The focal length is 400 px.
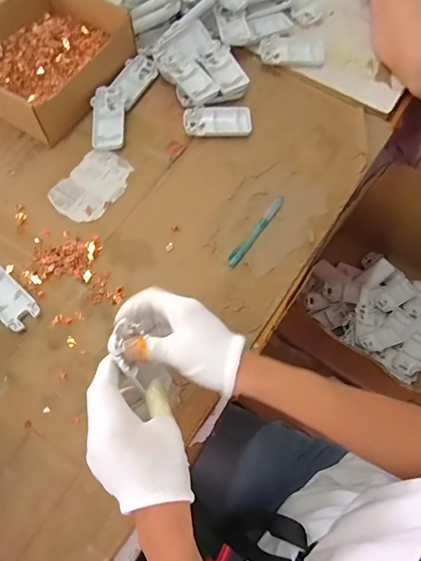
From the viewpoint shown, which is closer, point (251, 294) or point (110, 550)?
point (110, 550)

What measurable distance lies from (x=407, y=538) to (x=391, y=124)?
0.552 metres

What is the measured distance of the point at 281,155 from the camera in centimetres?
61.0

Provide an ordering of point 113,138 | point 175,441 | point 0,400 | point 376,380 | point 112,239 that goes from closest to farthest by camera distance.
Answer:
point 175,441, point 0,400, point 112,239, point 113,138, point 376,380

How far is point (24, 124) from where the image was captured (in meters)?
0.591

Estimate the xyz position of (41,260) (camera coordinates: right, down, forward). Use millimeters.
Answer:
(-218, -24, 514)

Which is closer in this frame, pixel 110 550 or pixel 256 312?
pixel 110 550

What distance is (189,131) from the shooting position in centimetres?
60.5

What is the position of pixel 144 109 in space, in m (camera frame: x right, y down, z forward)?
(-0.098, -0.246, 0.623)

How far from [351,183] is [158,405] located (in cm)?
41.8

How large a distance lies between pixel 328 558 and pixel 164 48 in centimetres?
67.2

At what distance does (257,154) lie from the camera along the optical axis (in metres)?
0.605

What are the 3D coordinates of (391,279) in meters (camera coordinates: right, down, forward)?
(0.396, 0.005, 0.920)

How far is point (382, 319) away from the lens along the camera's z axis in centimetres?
83.4

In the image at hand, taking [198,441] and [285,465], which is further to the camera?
[285,465]

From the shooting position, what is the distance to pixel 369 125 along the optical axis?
0.622 meters

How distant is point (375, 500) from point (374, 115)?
0.516 m

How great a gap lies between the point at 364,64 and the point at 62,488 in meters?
0.717

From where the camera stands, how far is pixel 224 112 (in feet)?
2.016

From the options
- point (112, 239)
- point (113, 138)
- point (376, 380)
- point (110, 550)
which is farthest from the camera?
point (376, 380)

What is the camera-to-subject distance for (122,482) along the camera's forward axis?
0.993ft

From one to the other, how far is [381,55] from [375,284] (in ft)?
1.336

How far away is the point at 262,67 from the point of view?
0.651 meters
